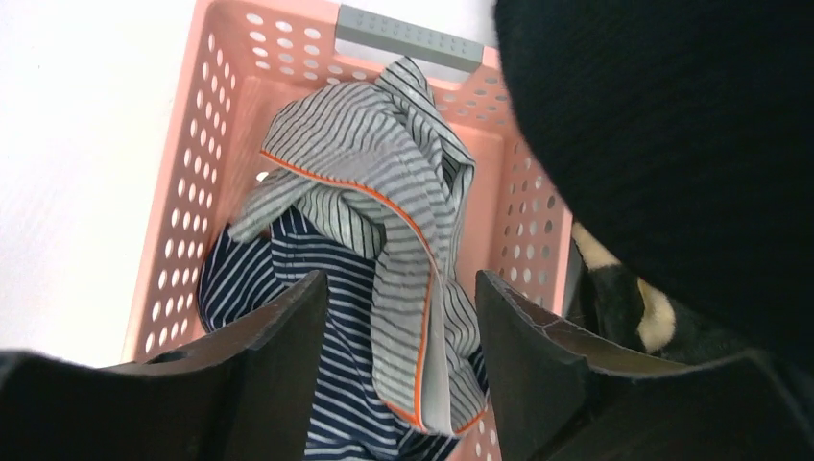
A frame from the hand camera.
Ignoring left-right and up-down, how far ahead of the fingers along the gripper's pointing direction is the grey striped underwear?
6.4 centimeters.
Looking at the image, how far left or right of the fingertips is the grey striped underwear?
1.3 centimeters left.
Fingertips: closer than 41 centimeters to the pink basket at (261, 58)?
Yes.
